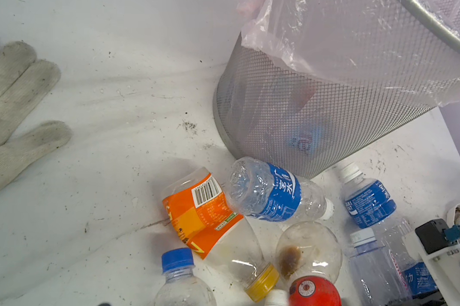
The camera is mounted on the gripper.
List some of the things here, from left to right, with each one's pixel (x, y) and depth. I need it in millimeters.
clear plastic bottle: [196, 205]; 318 mm
clear plastic bottle: [254, 188]; 315 mm
clear plastic bottle: [304, 249]; 334 mm
Pocari Sweat bottle: [368, 201]; 428 mm

